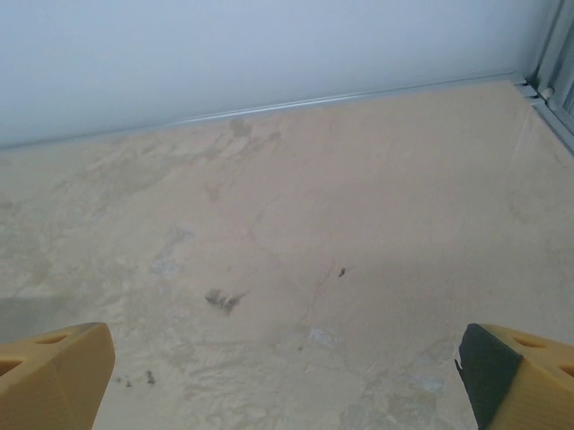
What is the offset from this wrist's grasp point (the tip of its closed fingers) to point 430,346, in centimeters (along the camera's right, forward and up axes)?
(9.6, 14.1, -5.5)

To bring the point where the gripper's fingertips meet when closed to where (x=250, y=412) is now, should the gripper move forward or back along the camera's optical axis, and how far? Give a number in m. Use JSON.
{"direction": "forward", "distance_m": 0.133}

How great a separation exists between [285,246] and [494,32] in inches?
16.48

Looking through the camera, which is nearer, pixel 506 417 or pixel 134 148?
pixel 506 417

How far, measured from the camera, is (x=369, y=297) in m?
0.27

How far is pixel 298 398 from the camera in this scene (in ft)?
0.75

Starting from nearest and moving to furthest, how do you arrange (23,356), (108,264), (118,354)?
(23,356) < (118,354) < (108,264)

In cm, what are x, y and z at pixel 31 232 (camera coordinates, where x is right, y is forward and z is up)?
(-28.1, 38.8, -2.2)

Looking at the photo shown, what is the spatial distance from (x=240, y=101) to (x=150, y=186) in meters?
0.23

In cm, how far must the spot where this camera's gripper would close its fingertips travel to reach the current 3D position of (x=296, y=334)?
17.2

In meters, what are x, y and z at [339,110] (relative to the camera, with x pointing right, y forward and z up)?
(0.068, 0.442, 0.128)

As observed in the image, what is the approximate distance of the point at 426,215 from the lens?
308mm

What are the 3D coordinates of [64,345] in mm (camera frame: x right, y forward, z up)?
(-49, 77, -29)

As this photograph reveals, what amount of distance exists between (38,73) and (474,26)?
63.8 cm

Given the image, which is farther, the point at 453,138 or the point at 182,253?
the point at 453,138

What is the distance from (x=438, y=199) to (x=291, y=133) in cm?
18.8

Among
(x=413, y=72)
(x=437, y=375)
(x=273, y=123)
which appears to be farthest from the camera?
(x=413, y=72)

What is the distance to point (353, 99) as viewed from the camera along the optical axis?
0.45 m

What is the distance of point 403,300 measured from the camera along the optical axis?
0.852 feet

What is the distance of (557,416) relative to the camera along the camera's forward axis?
0.207 ft

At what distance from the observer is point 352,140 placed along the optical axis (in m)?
0.40

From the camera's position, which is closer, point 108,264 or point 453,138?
point 108,264

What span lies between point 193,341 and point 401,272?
16.9cm

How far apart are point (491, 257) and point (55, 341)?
284 mm

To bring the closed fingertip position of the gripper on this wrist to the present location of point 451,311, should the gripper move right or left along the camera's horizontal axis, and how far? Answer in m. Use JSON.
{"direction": "right", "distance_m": 0.117}

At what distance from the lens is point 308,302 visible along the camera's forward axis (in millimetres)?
272

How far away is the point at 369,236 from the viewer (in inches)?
11.99
